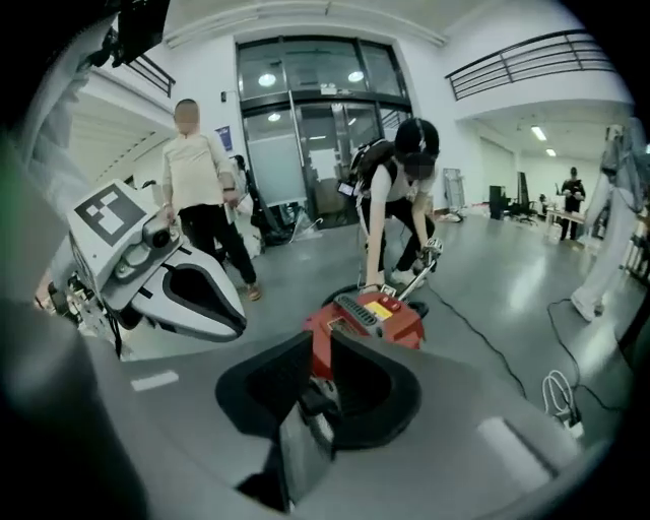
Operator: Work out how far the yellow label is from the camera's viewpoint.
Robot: 1.1 feet
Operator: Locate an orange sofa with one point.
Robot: No orange sofa in view, so I can't say.
